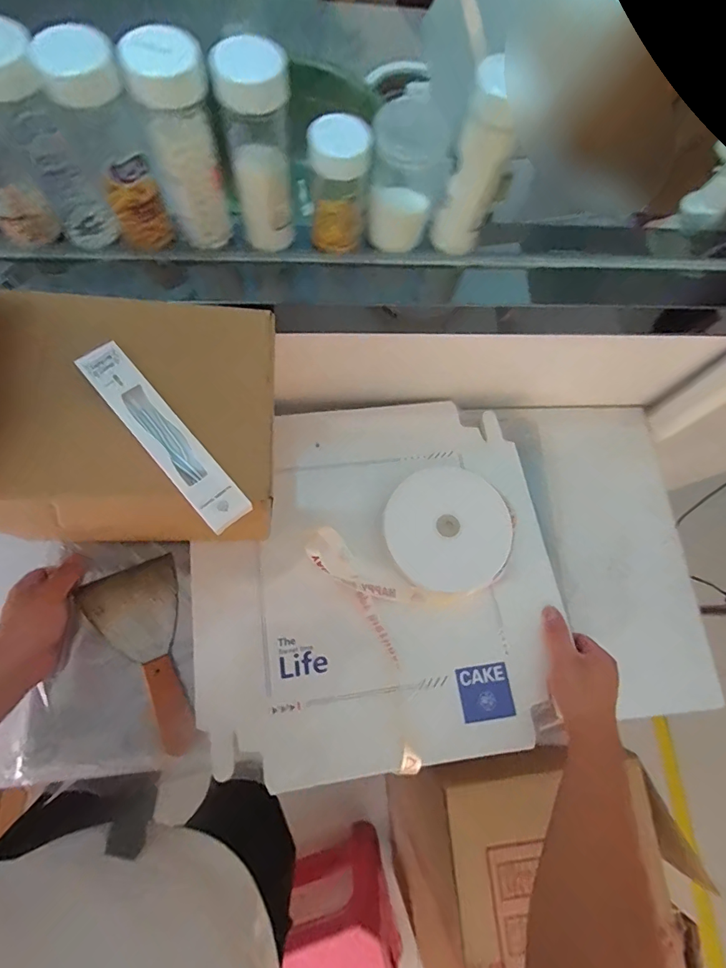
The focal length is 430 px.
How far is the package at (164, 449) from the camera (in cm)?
31.2
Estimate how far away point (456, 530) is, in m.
0.481
